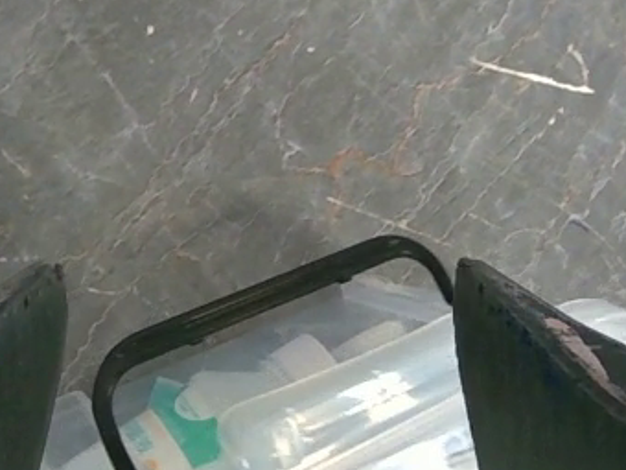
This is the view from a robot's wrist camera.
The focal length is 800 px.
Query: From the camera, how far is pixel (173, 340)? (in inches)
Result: Around 11.0 inches.
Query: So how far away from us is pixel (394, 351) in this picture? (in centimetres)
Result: Around 18.4 centimetres.
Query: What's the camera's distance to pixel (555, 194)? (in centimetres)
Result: Around 36.1 centimetres.
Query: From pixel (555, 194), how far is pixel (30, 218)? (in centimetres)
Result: Around 22.5 centimetres.
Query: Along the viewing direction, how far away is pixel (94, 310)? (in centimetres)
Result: Around 27.2 centimetres.
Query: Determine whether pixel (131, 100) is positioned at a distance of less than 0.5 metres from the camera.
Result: Yes.
